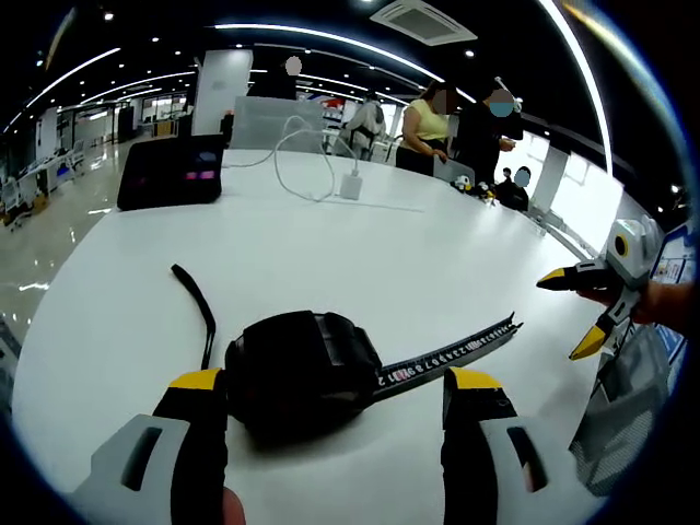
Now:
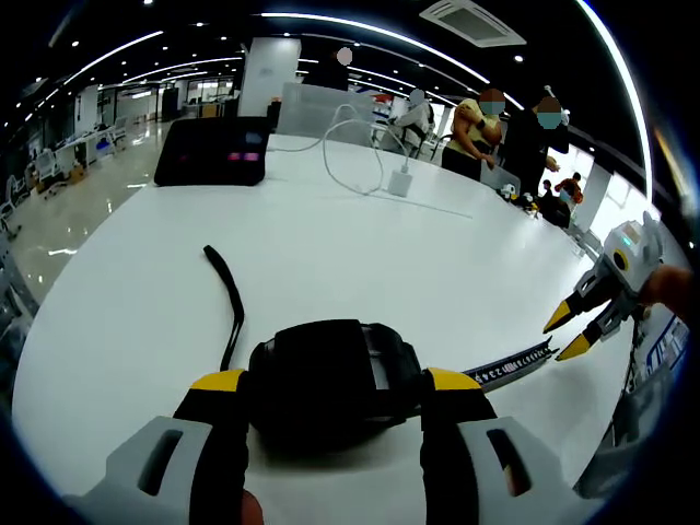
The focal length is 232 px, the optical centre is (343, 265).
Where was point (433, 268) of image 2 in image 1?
[388, 263]
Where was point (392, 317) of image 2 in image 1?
[351, 312]
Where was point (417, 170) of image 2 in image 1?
[368, 171]
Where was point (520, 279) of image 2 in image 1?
[477, 264]
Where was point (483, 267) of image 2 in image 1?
[439, 257]
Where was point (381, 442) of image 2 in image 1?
[358, 426]
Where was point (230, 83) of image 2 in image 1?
[183, 99]
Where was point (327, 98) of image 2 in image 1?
[277, 109]
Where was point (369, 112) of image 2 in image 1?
[319, 119]
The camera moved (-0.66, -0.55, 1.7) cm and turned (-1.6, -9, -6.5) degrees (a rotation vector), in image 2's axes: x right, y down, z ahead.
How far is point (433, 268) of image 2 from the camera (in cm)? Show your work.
Same point in image 1: (388, 263)
Lens distortion: small
With the camera's turn undone = (388, 263) rotated by (1.6, 9, 6.5) degrees = (428, 264)
Parallax in x = 428 − 433 = -5 px, too small to triangulate
Depth ≈ 29.9 cm
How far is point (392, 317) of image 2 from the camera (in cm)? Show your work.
Same point in image 1: (351, 312)
Lens distortion: small
With the camera's turn undone = (351, 312) rotated by (1.6, 9, 6.5) degrees = (383, 309)
Parallax in x = 383 − 392 = -9 px, too small to triangulate
Depth ≈ 21.8 cm
